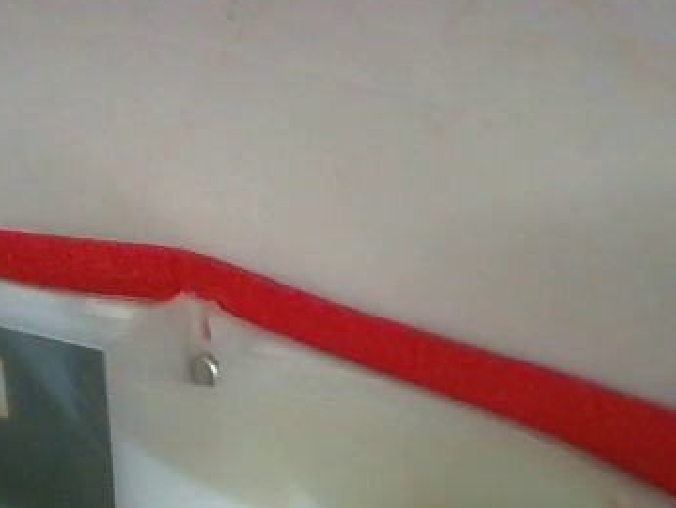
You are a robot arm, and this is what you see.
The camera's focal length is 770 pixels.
Estimate how far the point at column 94, row 381 lies from the point at column 456, row 268 in the physical scene. Give it in cm. No need to be exact. Say it as you would aloud. Answer: six centimetres
In three-dimensional space, how far apart are the point at column 651, row 225 and the point at column 641, row 415 (cm)? No need to be exact. Say it as you would aloud. Answer: two centimetres
what is distance between the point at column 639, row 280 and the point at column 153, row 333
Give it in cm. No need to be exact. Say it as you would aloud. Answer: seven centimetres
